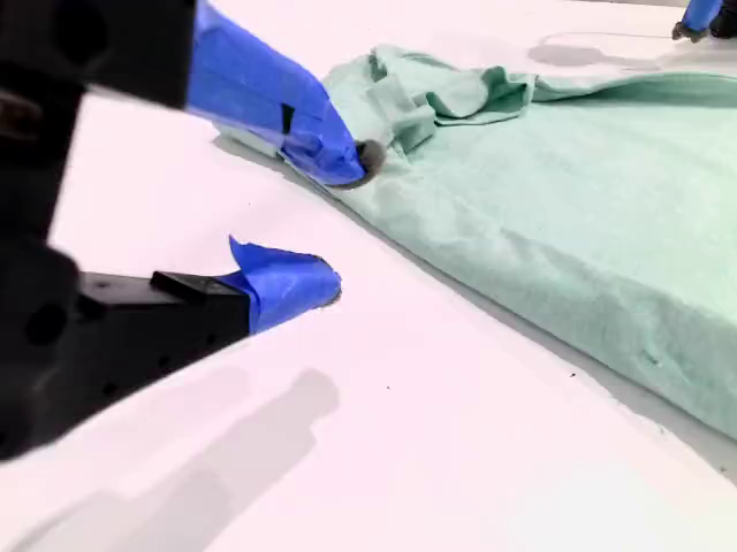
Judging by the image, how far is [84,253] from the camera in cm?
19.6

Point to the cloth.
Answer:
(576,184)

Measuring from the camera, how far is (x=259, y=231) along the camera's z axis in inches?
7.98

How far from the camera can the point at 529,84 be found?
10.45 inches
